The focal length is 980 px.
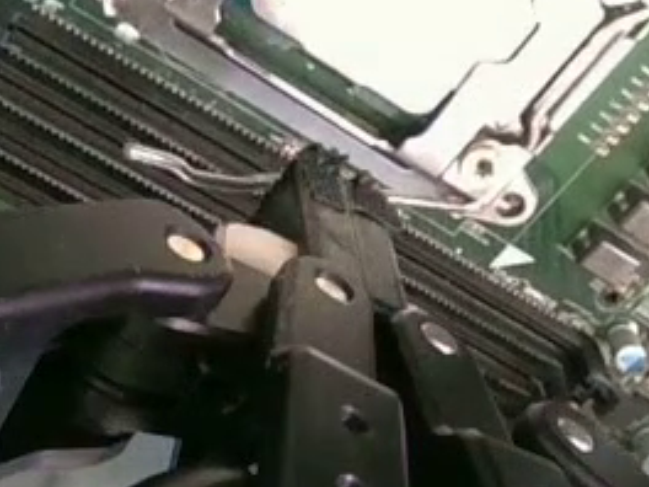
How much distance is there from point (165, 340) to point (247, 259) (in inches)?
0.84

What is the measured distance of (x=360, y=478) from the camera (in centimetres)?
8.4

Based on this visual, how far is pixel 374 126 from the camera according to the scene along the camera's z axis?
18.0 cm

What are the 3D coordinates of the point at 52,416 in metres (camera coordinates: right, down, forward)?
(-0.029, 0.019, 0.103)

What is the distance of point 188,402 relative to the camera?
110mm

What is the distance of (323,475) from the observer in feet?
0.268

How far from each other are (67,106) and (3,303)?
3.86 inches

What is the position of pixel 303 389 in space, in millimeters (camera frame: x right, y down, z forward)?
(-2, 14, 92)

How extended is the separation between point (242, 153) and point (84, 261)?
0.295 ft

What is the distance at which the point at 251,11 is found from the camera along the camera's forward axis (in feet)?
0.550

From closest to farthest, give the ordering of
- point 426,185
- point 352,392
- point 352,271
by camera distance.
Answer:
point 352,392 < point 352,271 < point 426,185

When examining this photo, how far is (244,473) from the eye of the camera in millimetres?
87

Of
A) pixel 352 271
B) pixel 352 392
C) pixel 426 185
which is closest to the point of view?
pixel 352 392

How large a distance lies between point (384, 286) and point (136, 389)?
39mm

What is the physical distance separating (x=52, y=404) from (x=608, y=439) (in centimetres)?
6.7

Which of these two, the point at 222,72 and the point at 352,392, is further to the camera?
the point at 222,72

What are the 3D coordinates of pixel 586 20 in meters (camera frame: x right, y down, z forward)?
(0.044, -0.037, 0.168)

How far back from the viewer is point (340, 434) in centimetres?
8.8

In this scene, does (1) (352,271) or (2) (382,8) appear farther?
(2) (382,8)

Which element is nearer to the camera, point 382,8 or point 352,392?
point 352,392

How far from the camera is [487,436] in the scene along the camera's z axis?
10.2 cm

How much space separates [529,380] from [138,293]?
132 millimetres

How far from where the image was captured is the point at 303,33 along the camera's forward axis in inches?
6.54
